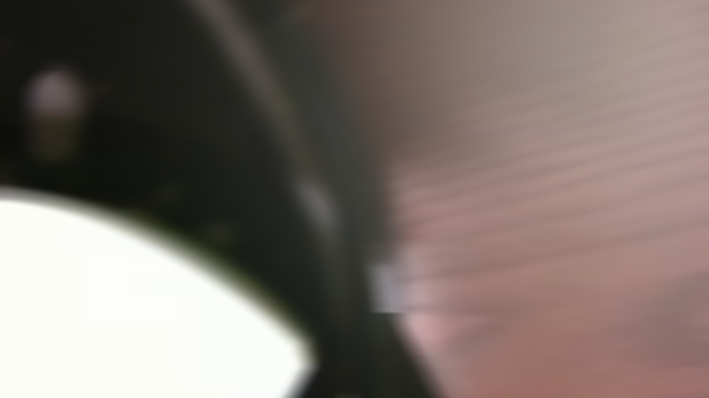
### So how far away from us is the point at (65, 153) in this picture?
Roughly 128 mm.

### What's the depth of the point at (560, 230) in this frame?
The depth is 135 mm.

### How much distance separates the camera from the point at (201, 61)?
About 118 mm from the camera.

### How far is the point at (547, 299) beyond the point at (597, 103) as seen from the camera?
It's 21 mm farther away.

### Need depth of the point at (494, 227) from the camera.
The depth is 134 mm.

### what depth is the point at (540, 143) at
Around 126 mm.

